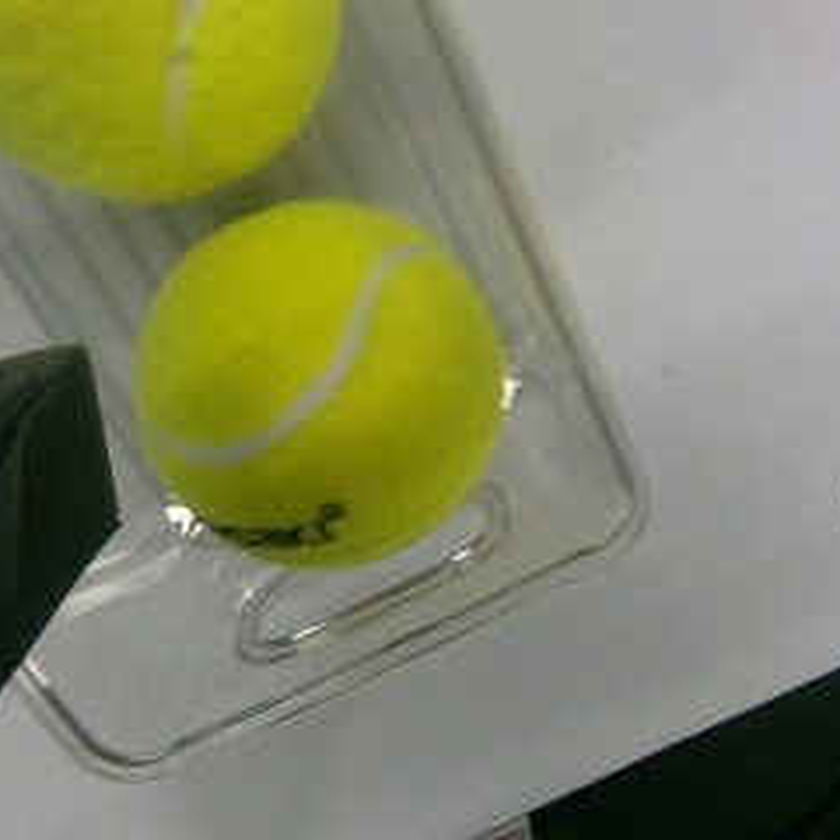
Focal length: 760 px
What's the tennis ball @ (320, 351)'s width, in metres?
0.060 metres
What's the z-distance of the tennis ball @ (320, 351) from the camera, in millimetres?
115 millimetres
